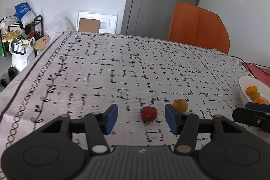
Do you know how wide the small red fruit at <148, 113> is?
1.0 in.
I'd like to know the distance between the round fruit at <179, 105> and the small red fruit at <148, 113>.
2.1 in.
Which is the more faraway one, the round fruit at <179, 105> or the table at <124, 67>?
The table.
